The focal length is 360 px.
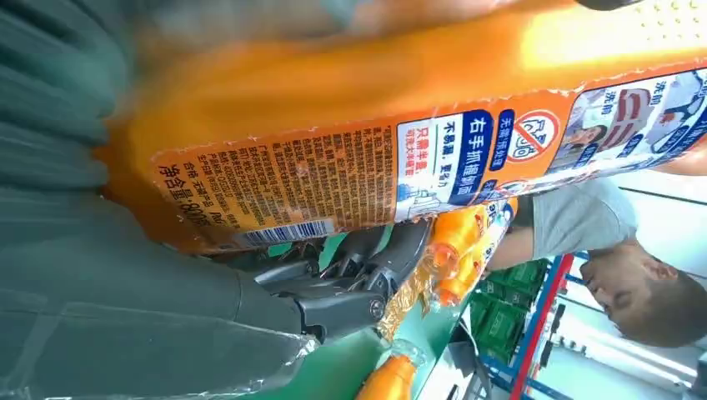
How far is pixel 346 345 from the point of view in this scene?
1.557ft

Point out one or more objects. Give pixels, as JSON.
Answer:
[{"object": "bottle", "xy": [375, 150]}]
